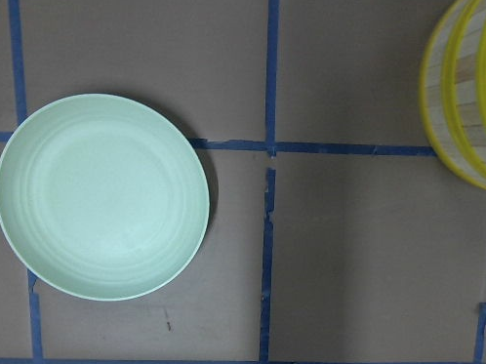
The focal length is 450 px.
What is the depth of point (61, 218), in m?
0.45
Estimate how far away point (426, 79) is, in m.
0.43
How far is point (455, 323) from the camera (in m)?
0.50
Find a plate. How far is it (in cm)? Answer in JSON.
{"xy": [101, 189], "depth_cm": 45.0}
